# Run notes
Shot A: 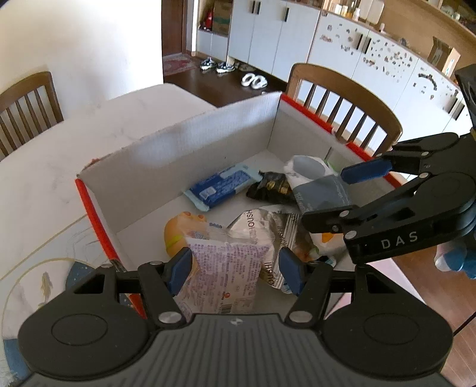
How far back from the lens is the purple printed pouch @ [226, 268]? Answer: Somewhere near 16.0 cm.
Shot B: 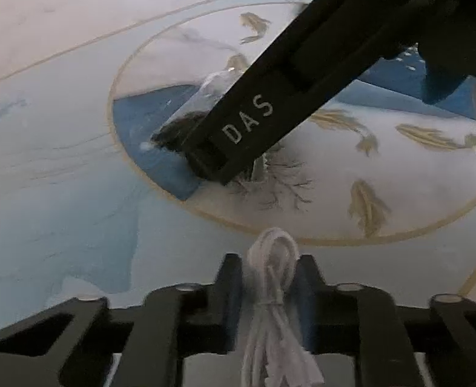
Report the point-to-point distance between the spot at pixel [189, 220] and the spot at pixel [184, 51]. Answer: That's roughly 14.9 cm.
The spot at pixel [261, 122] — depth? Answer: About 11.8 cm from the camera.
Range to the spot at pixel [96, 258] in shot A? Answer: 22.5 cm, roughly.
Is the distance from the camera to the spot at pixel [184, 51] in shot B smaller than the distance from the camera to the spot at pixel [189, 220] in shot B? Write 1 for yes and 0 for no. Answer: 0
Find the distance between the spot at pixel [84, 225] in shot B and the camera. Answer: Estimated at 19.3 cm.
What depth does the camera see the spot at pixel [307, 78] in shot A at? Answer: It's roughly 68.4 cm from the lens.
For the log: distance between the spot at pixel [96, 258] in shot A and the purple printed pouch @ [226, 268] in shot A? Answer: About 17.6 cm.
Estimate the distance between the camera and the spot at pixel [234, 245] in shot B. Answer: About 18.6 cm from the camera.
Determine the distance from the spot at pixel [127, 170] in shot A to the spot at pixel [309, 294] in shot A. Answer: ~19.5 cm
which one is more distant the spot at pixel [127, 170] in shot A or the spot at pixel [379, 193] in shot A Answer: The spot at pixel [379, 193] in shot A is the more distant one.
